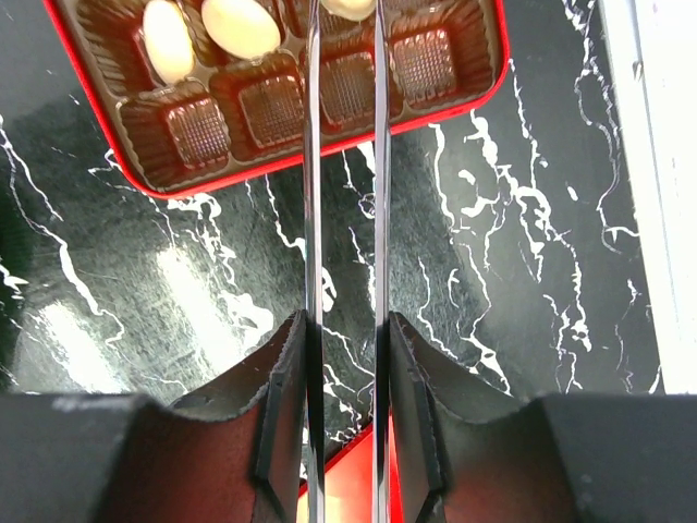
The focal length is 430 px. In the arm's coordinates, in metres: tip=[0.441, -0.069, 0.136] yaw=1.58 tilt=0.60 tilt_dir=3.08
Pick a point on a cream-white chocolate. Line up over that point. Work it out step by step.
Cream-white chocolate: at (241, 26)
Spot straight below the gripper: (340, 243)
Error right in the image ≈ -0.049 m
Error up in the image ≈ 0.116 m
Image right, in the arm's axes = (cos(yaw), sin(yaw)) = (cos(1.58), sin(1.58)) = (-0.009, 1.000)
Image up, in the arm's axes = (-sin(yaw), cos(yaw)) = (-1.000, -0.009)
Move = error right × image right + error up × image up = -0.049 × (-0.009, 1.000) + 0.116 × (-1.000, -0.009) = (-0.116, -0.050) m
New position = tip + move = (0.441, -0.069) + (-0.116, -0.050) = (0.325, -0.119) m
Distance to move = √((-0.116)² + (-0.050)²) = 0.126 m
Lined up already (within 0.02 m)? 0.126 ≥ 0.02, so no
